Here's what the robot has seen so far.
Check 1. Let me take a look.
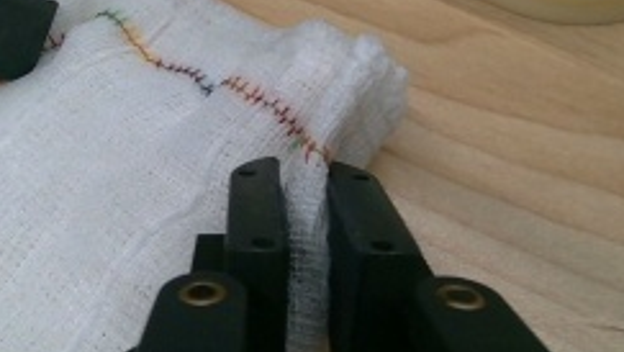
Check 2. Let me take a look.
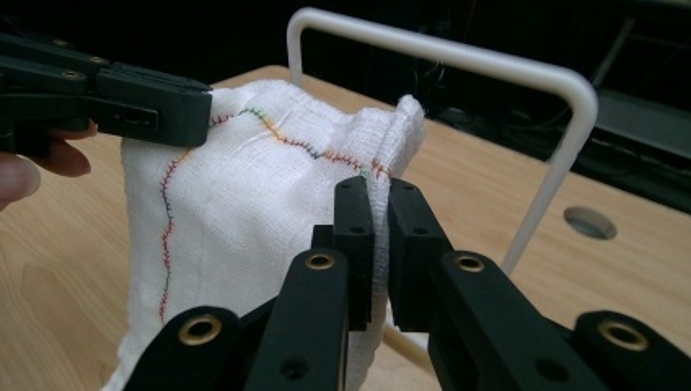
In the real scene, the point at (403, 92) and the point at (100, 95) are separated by 1579 millimetres, point to point.
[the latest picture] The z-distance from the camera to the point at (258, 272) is 131 millimetres.
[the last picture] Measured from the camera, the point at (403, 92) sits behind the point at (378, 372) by 1381 millimetres.
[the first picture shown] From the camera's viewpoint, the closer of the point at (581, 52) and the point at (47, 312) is the point at (47, 312).
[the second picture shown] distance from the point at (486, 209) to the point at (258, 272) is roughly 300 millimetres
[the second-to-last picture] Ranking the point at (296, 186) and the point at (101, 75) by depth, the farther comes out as the point at (101, 75).
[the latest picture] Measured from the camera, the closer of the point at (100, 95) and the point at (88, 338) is the point at (100, 95).
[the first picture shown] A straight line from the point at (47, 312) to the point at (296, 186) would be 47 millimetres long.
